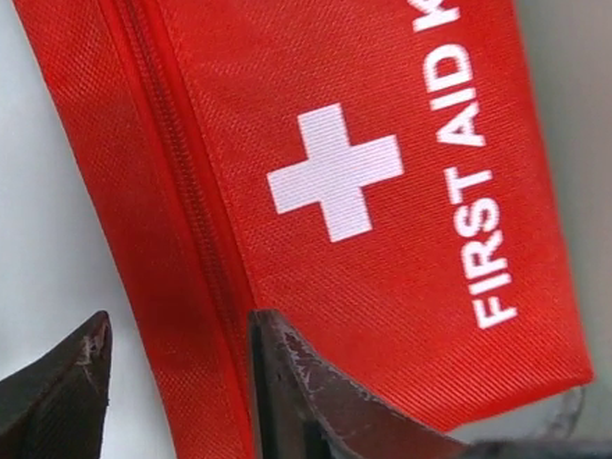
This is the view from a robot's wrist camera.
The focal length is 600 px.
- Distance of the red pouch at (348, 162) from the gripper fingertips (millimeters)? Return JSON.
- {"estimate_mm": 60}
